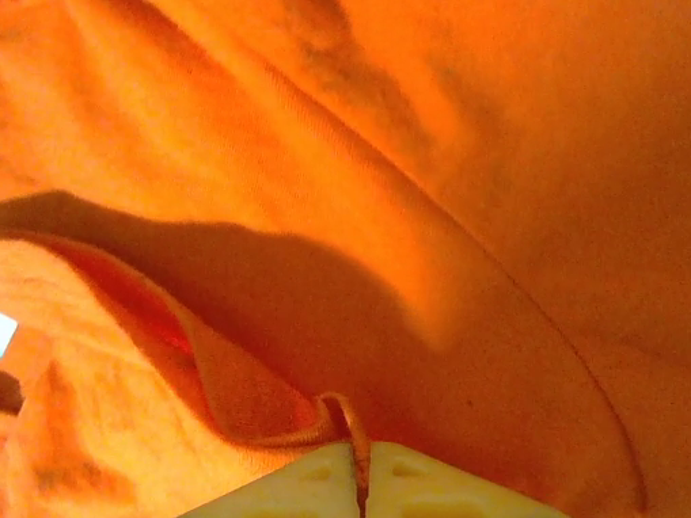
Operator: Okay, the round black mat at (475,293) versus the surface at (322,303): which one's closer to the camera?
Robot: Not in frame.
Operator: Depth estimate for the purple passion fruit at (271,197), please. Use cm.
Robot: Not in this picture.
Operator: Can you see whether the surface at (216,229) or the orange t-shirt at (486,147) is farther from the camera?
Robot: surface at (216,229)
